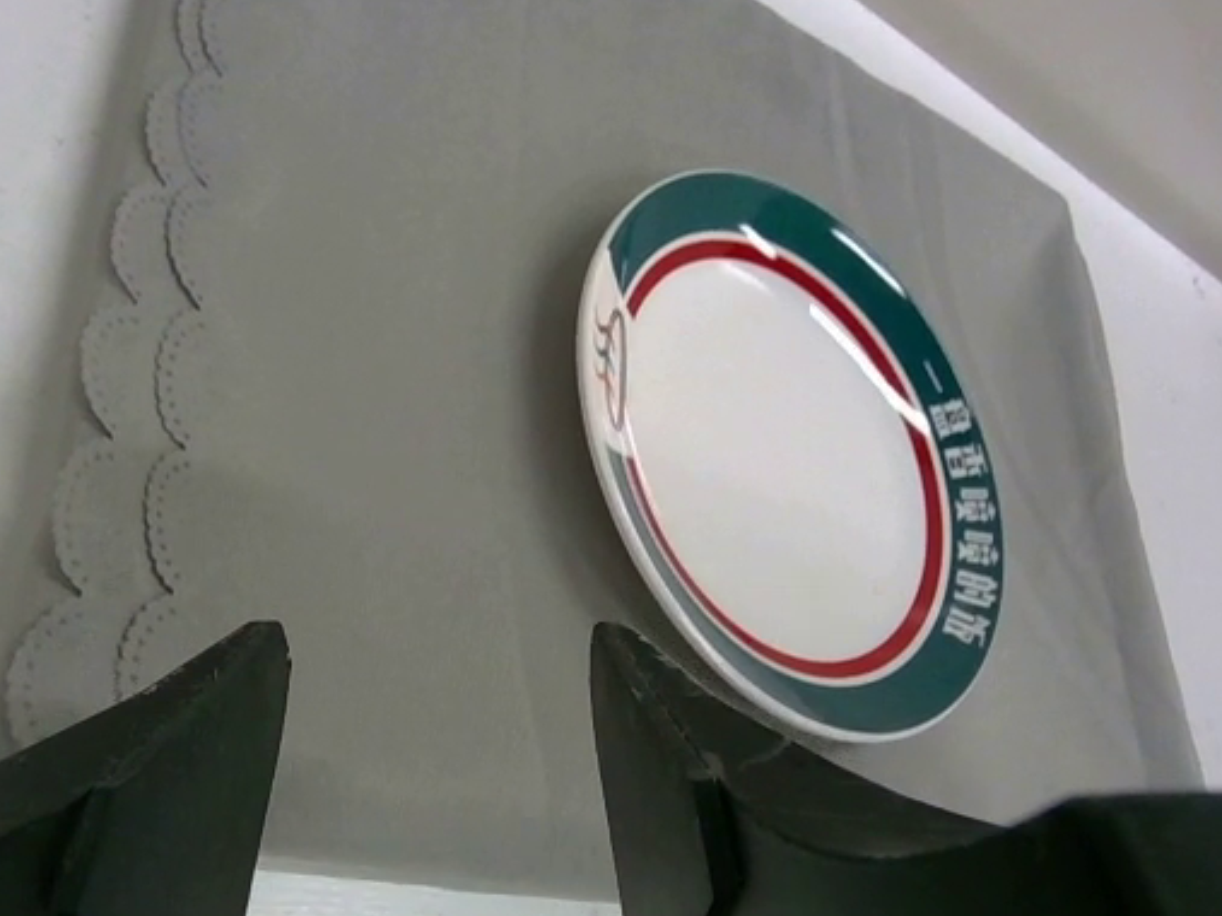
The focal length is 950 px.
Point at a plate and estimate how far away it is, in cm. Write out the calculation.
Position in the image: (784, 451)
Edges: (660, 185), (919, 731)
Size in the image = sqrt((919 - 660)**2 + (731 - 185)**2) = 604 px
Real size ~ 19.6 cm
Distance = focal length * real size / size in the image = 950 * 19.6 / 604 = 30.8 cm
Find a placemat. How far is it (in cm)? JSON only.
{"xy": [386, 312], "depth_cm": 25.8}
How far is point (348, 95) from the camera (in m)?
0.272
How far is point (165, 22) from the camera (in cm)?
24.3
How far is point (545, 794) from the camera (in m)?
0.246
